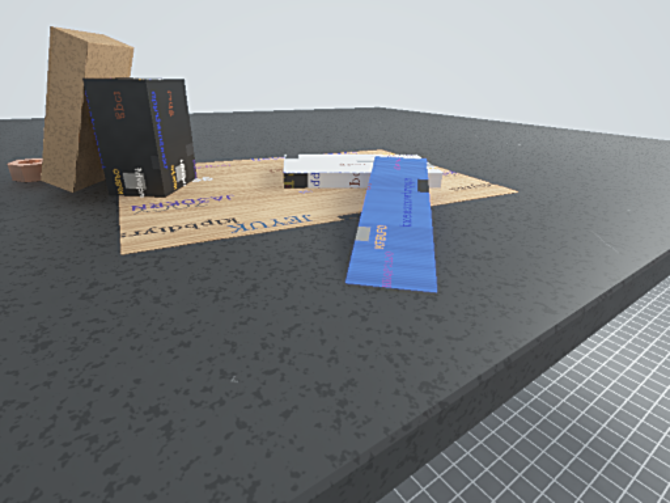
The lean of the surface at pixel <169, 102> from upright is 0°.
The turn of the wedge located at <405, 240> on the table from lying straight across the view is 81°.
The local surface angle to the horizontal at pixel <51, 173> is 90°.
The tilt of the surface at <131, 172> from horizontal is 90°.
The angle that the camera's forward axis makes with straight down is 65°.
